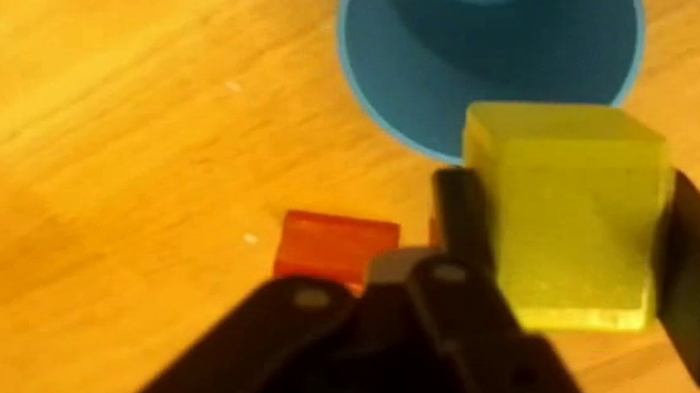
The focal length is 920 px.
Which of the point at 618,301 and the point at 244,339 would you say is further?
the point at 618,301

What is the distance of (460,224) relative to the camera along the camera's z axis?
0.144m

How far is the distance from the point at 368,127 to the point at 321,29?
46 millimetres

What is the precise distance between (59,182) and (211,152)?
0.072 m

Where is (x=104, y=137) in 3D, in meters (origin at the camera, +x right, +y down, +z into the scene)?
(-0.101, -0.025, 0.388)

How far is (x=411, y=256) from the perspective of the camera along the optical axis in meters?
0.141

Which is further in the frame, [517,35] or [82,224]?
[82,224]

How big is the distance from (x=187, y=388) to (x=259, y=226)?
305mm

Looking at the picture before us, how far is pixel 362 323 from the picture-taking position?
0.123m

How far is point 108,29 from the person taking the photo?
356 millimetres

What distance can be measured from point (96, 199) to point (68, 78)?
0.060 m

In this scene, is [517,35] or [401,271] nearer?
[401,271]

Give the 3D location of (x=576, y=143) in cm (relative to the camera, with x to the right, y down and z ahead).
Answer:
(3.6, -0.8, 14.6)

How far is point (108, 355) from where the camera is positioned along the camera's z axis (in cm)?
47.1

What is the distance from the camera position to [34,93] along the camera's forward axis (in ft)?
1.244

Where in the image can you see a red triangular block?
(332, 245)

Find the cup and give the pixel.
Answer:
(386,58)

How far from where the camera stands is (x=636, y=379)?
438mm

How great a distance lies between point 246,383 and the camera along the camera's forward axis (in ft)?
0.338
